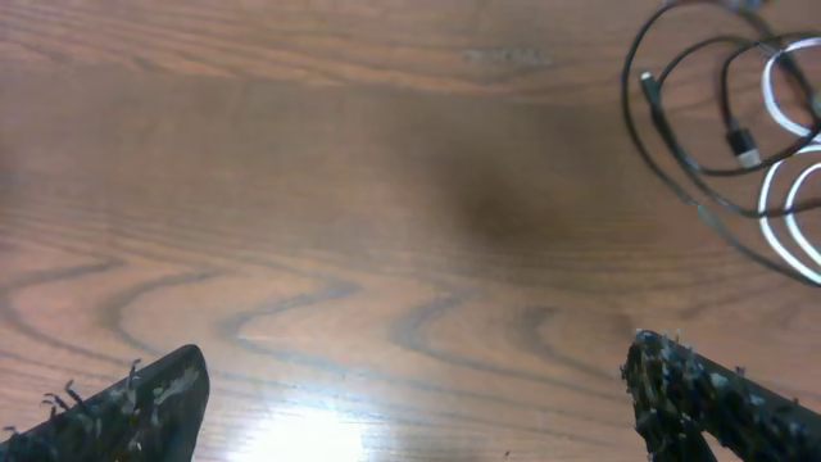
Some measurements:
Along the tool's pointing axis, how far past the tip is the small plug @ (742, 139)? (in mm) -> 288 mm
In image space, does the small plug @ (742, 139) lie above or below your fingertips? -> above
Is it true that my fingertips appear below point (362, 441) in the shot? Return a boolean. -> false
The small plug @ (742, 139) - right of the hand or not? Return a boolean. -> true
